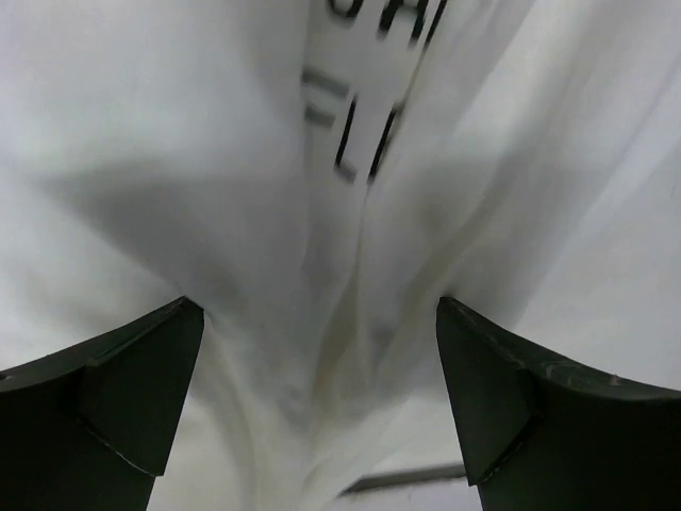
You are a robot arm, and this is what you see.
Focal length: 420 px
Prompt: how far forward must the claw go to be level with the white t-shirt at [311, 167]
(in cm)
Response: 1.7 cm

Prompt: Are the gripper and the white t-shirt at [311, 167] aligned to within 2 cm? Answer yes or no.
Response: No

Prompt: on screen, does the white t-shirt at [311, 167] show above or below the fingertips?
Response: Above

